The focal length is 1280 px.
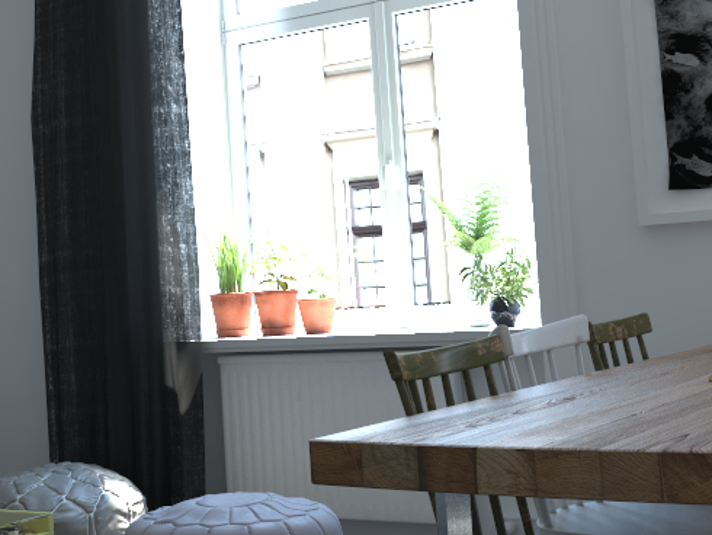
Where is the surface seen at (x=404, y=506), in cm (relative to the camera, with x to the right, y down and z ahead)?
(17, 83, 454)

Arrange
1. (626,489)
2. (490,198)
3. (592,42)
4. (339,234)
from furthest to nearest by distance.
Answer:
(339,234) → (490,198) → (592,42) → (626,489)

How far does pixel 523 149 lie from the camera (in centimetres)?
479

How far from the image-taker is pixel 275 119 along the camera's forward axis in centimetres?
535

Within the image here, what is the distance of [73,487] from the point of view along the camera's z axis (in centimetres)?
427

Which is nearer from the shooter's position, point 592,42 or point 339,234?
point 592,42

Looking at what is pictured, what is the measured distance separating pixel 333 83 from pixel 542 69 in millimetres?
1226

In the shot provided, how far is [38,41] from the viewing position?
204 inches

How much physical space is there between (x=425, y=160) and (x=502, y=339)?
2517 millimetres

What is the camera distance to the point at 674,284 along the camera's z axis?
159 inches

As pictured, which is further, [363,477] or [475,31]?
[475,31]

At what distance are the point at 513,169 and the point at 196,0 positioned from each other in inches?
61.3

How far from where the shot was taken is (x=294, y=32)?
5.29 meters

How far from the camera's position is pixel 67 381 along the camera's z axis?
16.6 feet

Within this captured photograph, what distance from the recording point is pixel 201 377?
190 inches

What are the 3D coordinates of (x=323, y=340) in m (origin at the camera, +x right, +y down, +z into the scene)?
(-0.12, 0.26, 4.63)

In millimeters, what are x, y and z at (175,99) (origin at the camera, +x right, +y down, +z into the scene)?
(-691, -641, 4827)

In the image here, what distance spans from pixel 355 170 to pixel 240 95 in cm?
66

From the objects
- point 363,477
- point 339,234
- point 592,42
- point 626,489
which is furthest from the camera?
point 339,234

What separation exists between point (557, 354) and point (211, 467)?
62.4 inches

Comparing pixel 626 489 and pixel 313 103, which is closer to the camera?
pixel 626 489

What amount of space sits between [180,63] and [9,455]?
6.22 feet

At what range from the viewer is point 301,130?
17.3 feet
